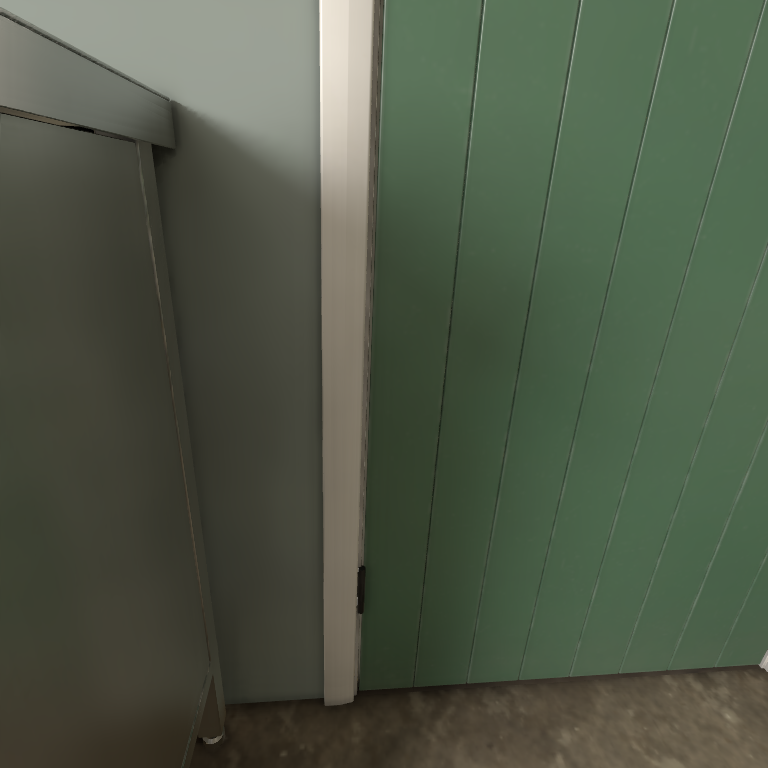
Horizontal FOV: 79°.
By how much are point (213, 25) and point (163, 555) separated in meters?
0.519

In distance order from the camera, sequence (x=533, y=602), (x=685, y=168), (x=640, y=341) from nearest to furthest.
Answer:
(x=685, y=168) → (x=640, y=341) → (x=533, y=602)

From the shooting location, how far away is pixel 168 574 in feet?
1.622

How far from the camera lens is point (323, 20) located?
0.433 m

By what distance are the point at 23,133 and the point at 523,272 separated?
47.5 centimetres

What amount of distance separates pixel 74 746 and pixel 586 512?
2.154 ft

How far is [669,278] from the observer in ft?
1.903

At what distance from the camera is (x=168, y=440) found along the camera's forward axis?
49.3cm

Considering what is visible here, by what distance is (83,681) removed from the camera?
32.7cm

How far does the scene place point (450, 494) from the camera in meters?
0.676

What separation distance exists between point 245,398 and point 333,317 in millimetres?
156

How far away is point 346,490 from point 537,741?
1.812 ft

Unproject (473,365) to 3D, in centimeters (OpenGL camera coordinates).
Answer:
(11.5, 2.4, -60.0)

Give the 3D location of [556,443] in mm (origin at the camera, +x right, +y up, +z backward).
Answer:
(244, -84, -659)

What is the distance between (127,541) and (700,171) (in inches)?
27.77

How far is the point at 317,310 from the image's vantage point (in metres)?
0.551

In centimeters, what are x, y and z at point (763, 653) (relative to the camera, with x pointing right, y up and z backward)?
(72.6, -51.6, -89.2)

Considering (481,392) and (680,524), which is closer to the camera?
(481,392)

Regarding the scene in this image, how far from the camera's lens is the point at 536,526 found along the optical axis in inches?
28.15

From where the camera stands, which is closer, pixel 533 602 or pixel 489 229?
pixel 489 229

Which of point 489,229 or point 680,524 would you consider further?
point 680,524

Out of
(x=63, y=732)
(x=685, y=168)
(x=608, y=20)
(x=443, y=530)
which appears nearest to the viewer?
(x=63, y=732)

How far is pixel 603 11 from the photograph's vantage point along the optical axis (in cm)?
46.5
